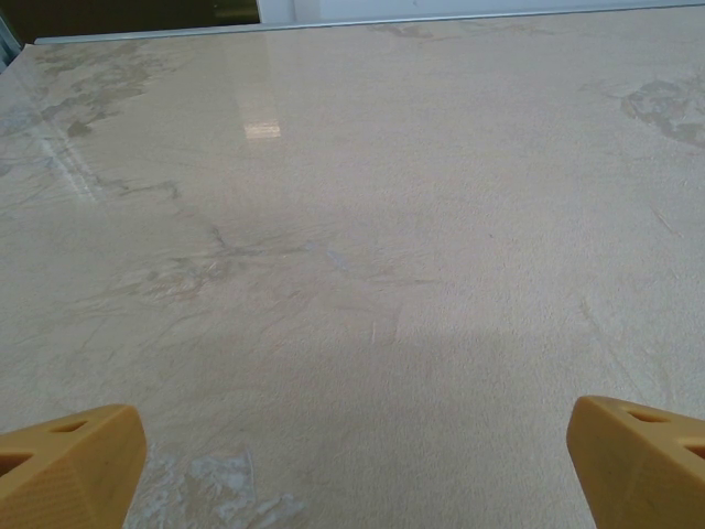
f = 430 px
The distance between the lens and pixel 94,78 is thirty-three centimetres.
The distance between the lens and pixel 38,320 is nineteen centimetres.
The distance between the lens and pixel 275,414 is sixteen centimetres.
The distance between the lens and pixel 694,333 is eighteen centimetres.
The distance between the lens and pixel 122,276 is twenty-one centimetres.
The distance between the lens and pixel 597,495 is nine centimetres.
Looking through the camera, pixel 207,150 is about twenty-seven centimetres away.
